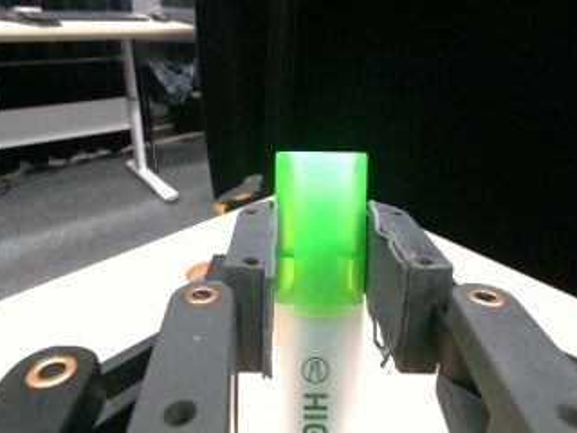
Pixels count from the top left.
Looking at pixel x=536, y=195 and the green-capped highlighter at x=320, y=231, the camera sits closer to the green-capped highlighter at x=320, y=231.
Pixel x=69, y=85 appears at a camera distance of 1.89 meters.
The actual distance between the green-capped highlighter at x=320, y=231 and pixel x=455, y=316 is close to 0.04 meters.
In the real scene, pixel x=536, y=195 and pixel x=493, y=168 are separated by 0.10 meters, point to point.
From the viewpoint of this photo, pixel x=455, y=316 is 0.07 meters away.
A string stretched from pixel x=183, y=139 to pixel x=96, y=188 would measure 0.83 meters.
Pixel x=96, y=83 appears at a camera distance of 1.98 meters.
